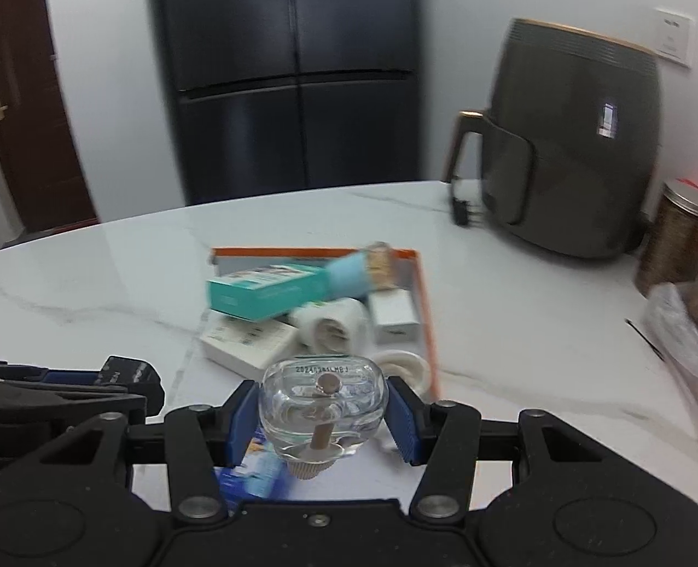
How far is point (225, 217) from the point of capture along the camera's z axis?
1.973ft

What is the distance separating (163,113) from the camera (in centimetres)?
114.3

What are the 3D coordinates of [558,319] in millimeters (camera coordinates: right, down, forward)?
(231, 38, 407)

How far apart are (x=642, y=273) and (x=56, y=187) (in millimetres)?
2655

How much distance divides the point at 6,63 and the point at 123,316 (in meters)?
2.31

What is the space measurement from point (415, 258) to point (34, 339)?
0.46 m

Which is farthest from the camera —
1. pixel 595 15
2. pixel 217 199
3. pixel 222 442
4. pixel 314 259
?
pixel 217 199

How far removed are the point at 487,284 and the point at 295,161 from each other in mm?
1071

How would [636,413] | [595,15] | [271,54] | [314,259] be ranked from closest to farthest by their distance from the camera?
[636,413], [314,259], [595,15], [271,54]

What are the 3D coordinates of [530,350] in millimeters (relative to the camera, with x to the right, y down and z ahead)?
(180, 65, 372)

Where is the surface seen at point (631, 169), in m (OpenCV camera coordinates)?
(0.343, -0.137, 0.393)

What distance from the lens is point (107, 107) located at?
1076 mm

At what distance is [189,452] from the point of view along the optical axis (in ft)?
0.24

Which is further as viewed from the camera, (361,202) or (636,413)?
(361,202)

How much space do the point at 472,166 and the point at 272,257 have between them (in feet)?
3.03

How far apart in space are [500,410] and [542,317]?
5.53 inches

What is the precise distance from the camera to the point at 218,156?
1304 mm

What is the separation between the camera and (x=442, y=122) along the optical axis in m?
1.28

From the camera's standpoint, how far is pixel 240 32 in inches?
42.58

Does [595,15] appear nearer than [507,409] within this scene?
No

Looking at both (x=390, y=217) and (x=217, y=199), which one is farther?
(x=217, y=199)

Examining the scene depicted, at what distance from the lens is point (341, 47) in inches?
46.36

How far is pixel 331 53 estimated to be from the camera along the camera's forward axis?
3.880 feet
